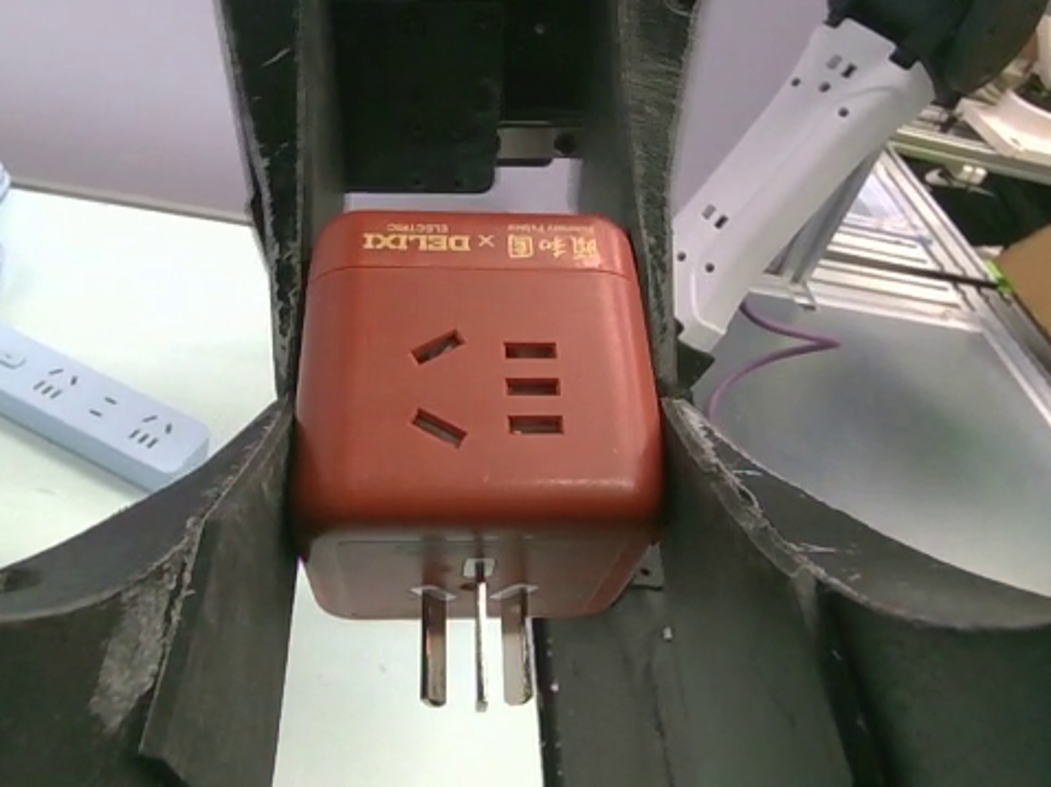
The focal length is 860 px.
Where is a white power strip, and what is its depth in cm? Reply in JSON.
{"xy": [126, 431], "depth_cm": 50.8}
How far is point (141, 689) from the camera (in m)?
0.075
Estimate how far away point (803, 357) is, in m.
0.784
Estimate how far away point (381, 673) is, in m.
0.459
